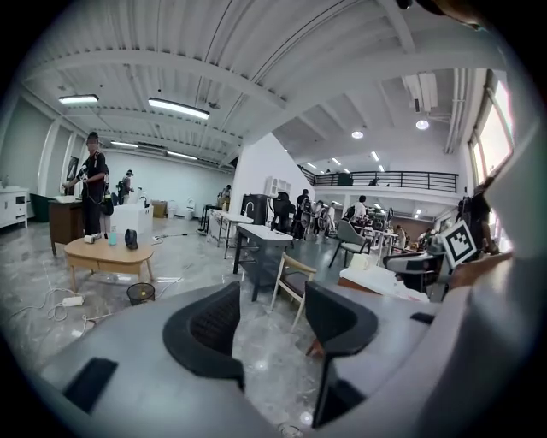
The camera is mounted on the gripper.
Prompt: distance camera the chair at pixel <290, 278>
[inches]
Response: 49.6 in

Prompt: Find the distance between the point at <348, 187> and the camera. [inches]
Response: 246.4 in

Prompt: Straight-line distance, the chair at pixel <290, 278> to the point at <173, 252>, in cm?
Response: 219.8 cm

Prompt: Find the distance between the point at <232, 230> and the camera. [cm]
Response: 330.1 cm

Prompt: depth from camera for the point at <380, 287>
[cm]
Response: 52.8 cm

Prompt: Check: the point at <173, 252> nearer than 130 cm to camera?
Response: No

